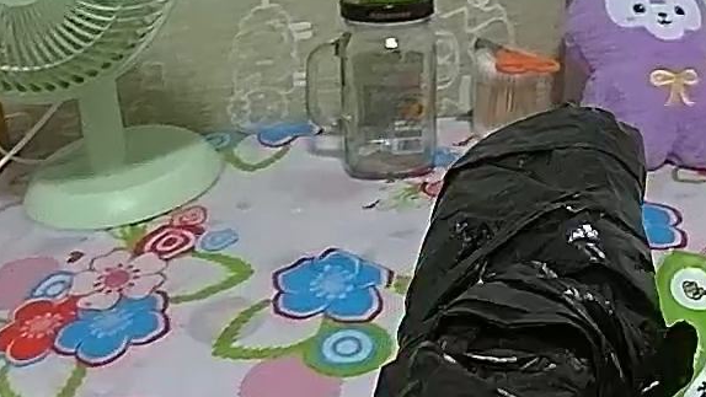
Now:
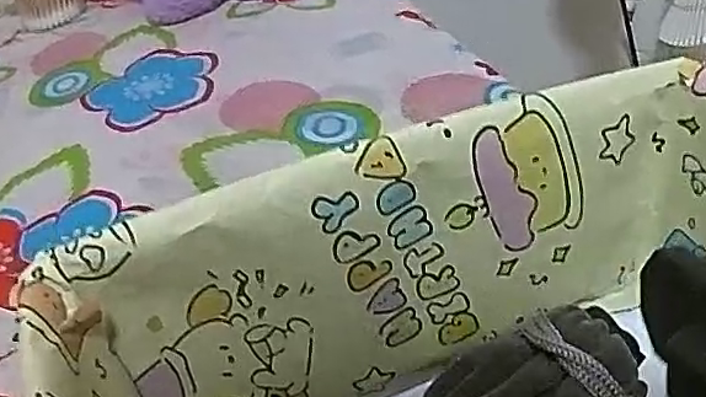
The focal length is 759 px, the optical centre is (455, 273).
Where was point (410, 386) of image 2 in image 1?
out of view
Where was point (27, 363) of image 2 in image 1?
out of view
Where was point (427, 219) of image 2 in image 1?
out of view
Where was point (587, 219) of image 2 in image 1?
out of view
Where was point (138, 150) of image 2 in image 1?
hidden
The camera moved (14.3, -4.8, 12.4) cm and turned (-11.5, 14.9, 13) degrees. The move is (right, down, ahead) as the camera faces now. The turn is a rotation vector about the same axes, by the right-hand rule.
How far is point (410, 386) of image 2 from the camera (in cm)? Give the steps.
In image 1: out of view, so can't triangulate
Estimated depth ~ 22.6 cm
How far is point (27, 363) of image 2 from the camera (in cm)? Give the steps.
In image 1: out of view, so can't triangulate
Estimated depth ~ 13.0 cm
